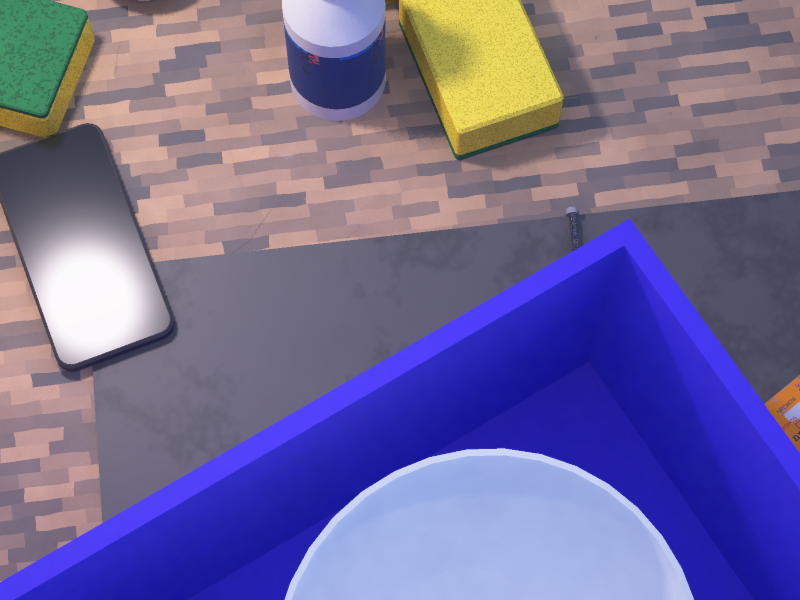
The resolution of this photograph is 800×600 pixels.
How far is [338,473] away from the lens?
0.923 meters

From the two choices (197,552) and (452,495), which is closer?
(452,495)

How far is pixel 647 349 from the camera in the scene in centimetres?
91.3

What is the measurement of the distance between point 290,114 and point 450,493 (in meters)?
0.325

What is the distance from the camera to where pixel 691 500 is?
0.978m

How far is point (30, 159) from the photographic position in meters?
1.058

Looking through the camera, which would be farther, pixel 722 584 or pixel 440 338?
pixel 722 584

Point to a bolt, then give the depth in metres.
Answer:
[573,226], 1.047 metres

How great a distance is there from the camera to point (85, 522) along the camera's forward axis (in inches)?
38.92

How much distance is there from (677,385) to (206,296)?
0.289m

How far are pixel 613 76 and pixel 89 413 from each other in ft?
1.227

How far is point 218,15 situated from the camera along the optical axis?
110.7 cm

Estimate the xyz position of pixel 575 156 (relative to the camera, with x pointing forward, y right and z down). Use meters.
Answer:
(1.072, 0.105, -0.086)

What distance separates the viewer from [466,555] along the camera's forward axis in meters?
0.864

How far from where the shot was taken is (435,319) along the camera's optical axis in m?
1.031

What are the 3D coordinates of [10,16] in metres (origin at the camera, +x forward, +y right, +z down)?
(1.068, -0.232, -0.169)

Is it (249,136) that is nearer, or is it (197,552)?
(197,552)

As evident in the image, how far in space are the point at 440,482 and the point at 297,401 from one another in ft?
0.641
